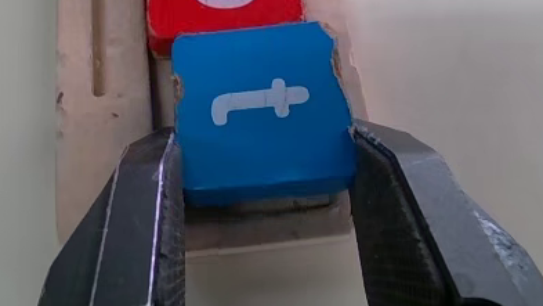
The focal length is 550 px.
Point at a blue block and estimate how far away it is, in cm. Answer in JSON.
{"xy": [263, 112], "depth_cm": 9.6}
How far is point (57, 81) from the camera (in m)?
0.112
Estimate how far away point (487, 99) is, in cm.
11.5
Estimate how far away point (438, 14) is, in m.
0.123
